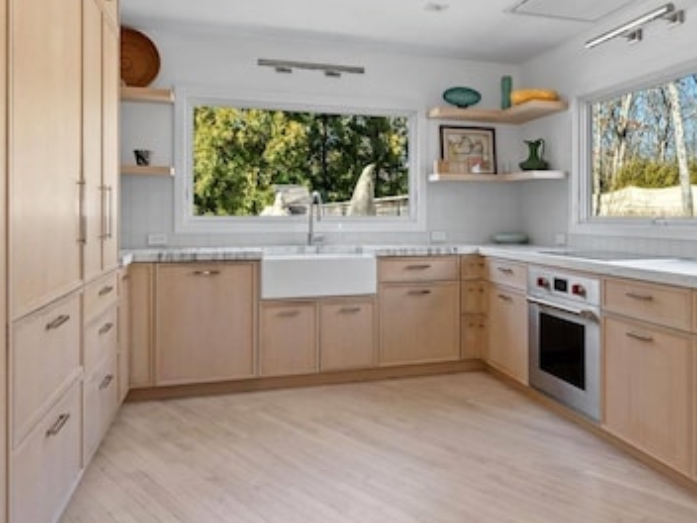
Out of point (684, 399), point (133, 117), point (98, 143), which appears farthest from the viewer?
point (133, 117)

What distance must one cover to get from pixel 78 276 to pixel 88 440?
2.56ft

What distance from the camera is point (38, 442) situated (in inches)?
90.1

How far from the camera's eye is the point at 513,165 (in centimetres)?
536

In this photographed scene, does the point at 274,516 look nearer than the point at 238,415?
Yes

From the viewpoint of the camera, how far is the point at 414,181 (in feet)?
17.2

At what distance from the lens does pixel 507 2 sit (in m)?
3.83

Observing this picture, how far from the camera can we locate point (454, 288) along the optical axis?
185 inches

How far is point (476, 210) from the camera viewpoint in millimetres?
5366

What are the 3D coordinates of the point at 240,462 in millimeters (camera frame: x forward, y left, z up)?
(3287, 482, -933)

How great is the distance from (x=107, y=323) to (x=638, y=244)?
2.96 m

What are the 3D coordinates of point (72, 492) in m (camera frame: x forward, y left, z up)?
(2.85, 1.05, -0.89)

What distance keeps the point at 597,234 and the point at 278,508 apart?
271 centimetres

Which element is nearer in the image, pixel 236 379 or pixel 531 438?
pixel 531 438

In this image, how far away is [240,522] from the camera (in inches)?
105

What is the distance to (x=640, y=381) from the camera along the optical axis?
114 inches

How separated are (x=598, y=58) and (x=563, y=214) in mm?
1166

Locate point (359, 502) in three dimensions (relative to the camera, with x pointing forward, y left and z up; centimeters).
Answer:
(277, -6, -97)

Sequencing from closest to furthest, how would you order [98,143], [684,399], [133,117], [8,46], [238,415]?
1. [8,46]
2. [684,399]
3. [98,143]
4. [238,415]
5. [133,117]

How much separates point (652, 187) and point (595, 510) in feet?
6.89

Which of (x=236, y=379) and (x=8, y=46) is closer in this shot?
(x=8, y=46)

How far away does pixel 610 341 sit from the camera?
3.11m

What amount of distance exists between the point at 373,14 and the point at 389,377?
2.47 metres
